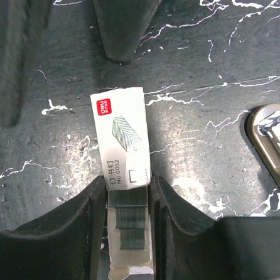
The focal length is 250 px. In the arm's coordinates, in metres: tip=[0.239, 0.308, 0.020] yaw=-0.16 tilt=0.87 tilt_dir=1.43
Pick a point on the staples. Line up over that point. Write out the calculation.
Staples: at (120, 141)
Going straight down, the gripper lands at: (129, 180)
Error right in the image ~ -0.005 m
Error up in the image ~ 0.023 m
Image right, in the arm's axes = (cos(yaw), sin(yaw)) = (cos(-0.16), sin(-0.16)) = (0.987, -0.159)
Image up, in the arm's axes = (-sin(yaw), cos(yaw)) = (0.159, 0.987)
Move = error right * image right + error up * image up = -0.005 * (0.987, -0.159) + 0.023 * (0.159, 0.987) = (-0.001, 0.023) m
Target = tip + move = (0.239, 0.308) + (-0.001, 0.023) = (0.238, 0.331) m
Length of the move = sqrt((-0.001)**2 + 0.023**2) = 0.023 m
Lined up to begin with (within 0.02 m)? 0.023 >= 0.02, so no
